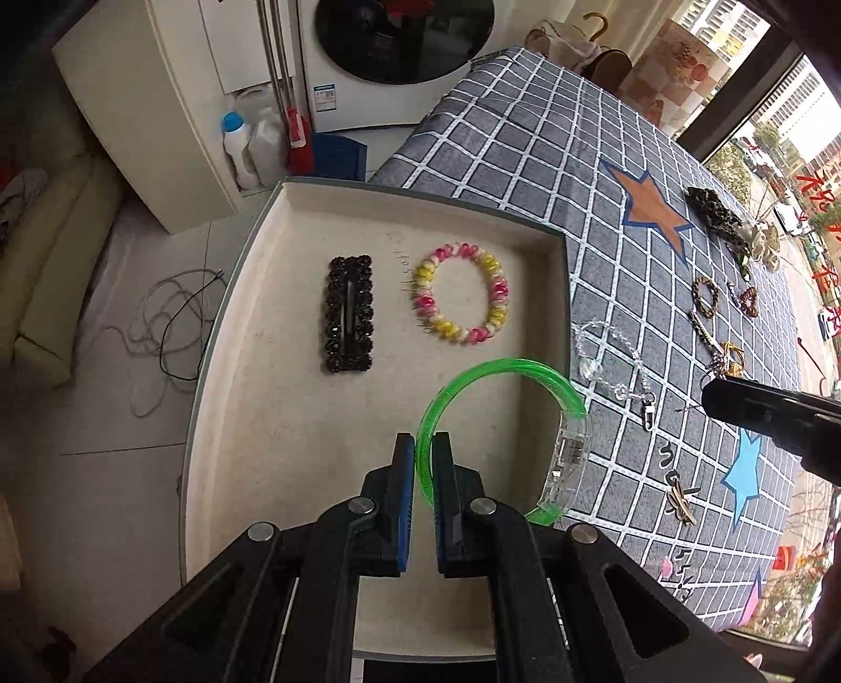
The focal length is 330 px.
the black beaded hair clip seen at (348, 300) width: 3.1 cm.
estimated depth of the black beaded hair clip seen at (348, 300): 20.2 cm.
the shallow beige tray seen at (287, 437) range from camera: 18.4 cm.
